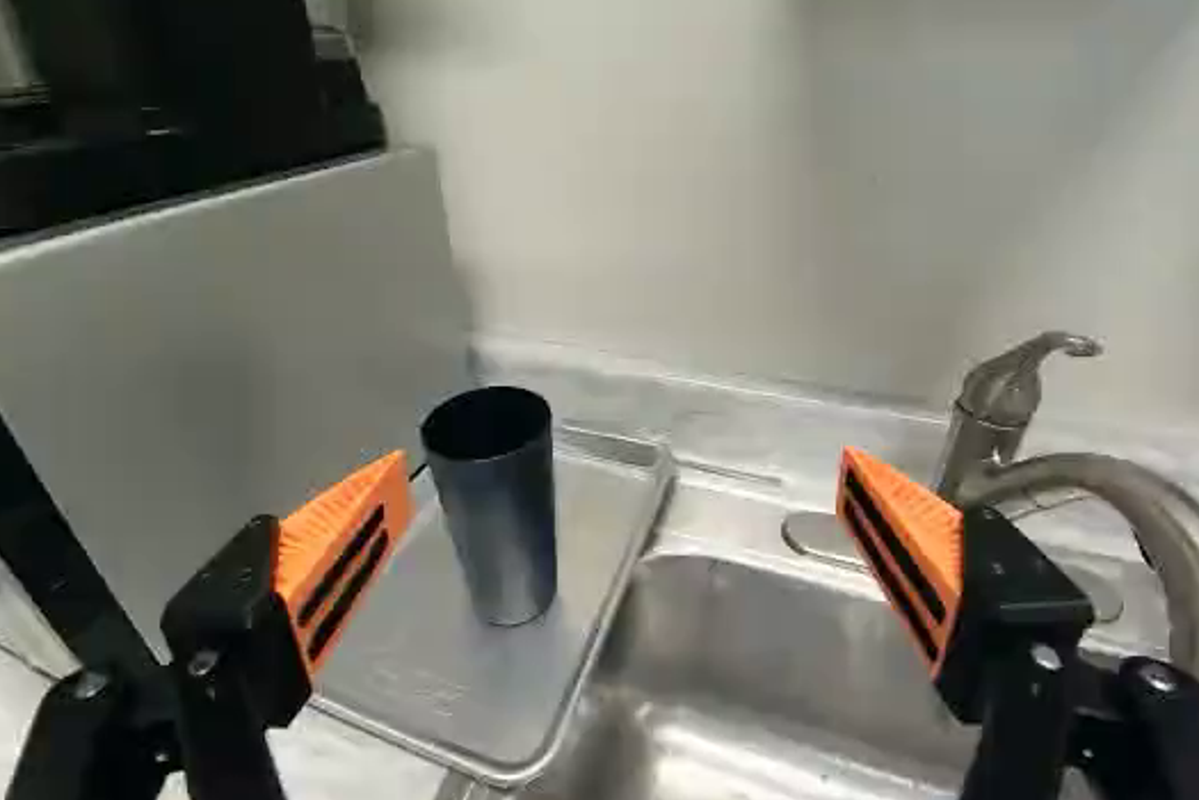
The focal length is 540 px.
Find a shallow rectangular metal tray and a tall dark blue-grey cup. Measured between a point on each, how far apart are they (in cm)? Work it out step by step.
Shallow rectangular metal tray: at (405, 686), depth ≈ 37.0 cm
Tall dark blue-grey cup: at (496, 506), depth ≈ 35.2 cm
Gap in the image plane ≈ 14.6 cm
Depth gap = 37.0 − 35.2 = 1.8 cm
Straight-line distance = √(gap in the image plane² + depth gap²) = √(14.6² + 1.8²) = 14.7 cm
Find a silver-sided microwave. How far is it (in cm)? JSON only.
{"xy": [213, 389], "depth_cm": 31.4}
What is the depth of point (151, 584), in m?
0.296
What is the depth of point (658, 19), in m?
0.442
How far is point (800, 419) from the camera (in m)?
0.537
